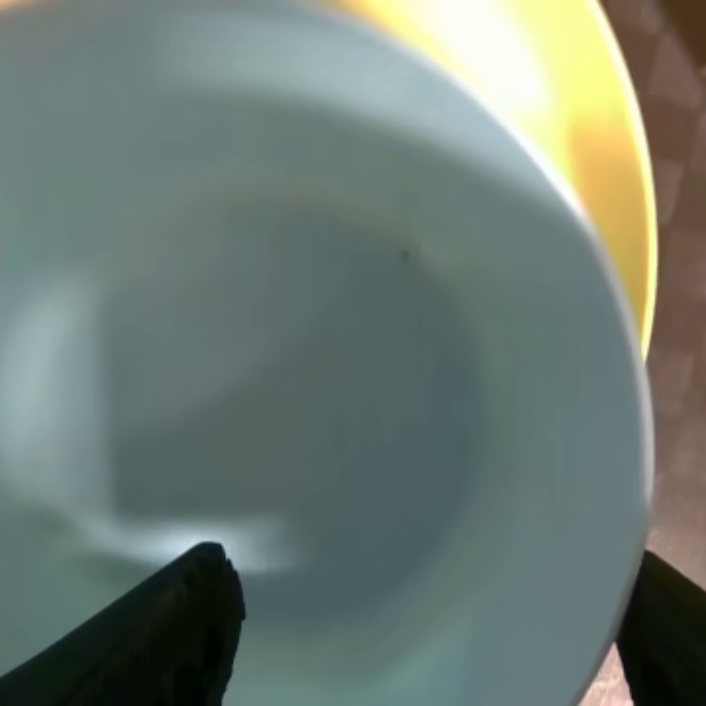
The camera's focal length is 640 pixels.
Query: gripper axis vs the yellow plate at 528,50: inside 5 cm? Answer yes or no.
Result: no
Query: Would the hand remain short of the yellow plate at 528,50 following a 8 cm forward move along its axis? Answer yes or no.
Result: no
